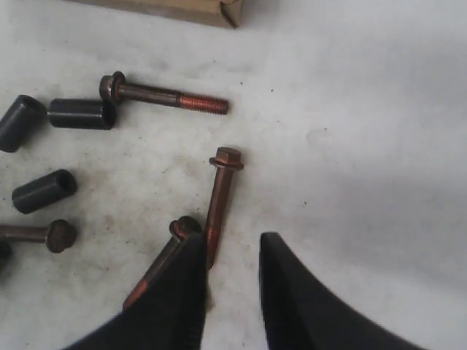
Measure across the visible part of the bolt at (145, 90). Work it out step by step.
Actual size ≈ 6.2 cm
Opposite edges: (100, 86), (207, 96)
Size in the image = √((207 - 100)² + (96 - 86)²) = 107 px
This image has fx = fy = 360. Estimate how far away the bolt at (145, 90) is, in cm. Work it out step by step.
Depth = focal length · actual size / size in the image = 360 · 6.2 / 107 = 20.9 cm
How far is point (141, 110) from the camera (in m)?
0.219
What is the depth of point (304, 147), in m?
0.205
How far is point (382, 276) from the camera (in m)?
0.205
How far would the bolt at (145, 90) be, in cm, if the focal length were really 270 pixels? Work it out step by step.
Depth = focal length · actual size / size in the image = 270 · 6.2 / 107 = 15.6 cm
